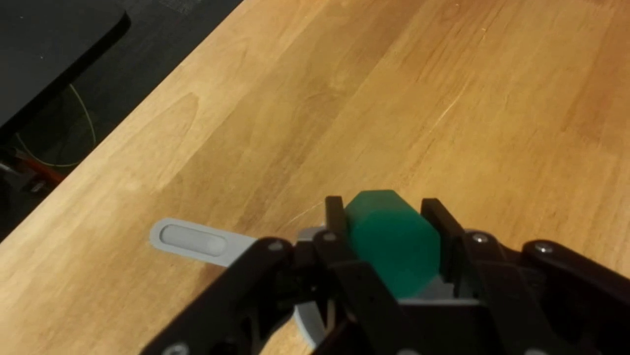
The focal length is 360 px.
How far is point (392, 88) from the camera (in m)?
0.30
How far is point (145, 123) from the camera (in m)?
0.30
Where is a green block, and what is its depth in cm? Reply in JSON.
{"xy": [394, 238], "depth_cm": 14.2}
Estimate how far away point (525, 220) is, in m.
0.26
